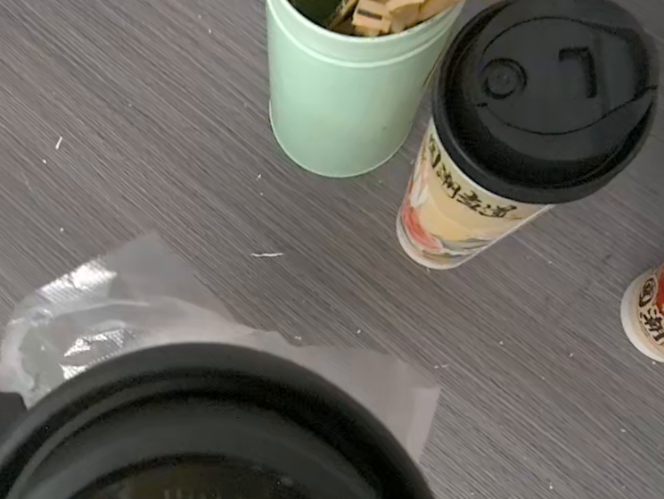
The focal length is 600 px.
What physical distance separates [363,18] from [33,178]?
0.277 m

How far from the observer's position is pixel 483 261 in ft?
1.483

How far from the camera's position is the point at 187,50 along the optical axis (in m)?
0.476

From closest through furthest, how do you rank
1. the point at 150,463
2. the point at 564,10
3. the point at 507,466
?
the point at 150,463 → the point at 564,10 → the point at 507,466

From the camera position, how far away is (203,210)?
44.3cm

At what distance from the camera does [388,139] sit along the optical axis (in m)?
0.418

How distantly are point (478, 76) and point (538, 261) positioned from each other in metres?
0.208

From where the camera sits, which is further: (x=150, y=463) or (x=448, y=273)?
(x=448, y=273)

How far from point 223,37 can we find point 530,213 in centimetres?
28.1

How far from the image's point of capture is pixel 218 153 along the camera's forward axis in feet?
1.495

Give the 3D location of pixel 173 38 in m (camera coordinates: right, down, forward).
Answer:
(-0.128, -0.154, 0.478)

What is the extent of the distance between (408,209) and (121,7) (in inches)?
11.06

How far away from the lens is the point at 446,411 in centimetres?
42.2

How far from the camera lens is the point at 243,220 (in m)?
0.443

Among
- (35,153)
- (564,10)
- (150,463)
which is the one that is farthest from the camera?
(35,153)

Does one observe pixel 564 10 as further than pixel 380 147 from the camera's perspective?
No

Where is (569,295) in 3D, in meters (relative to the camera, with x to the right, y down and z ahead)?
(0.155, 0.032, 0.451)

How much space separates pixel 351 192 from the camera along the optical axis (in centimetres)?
45.5

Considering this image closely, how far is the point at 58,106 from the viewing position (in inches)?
18.02

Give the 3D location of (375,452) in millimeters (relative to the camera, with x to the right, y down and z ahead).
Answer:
(6, 31, 97)

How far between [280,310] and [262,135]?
0.412 feet

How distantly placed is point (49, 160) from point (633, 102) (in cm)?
37.7
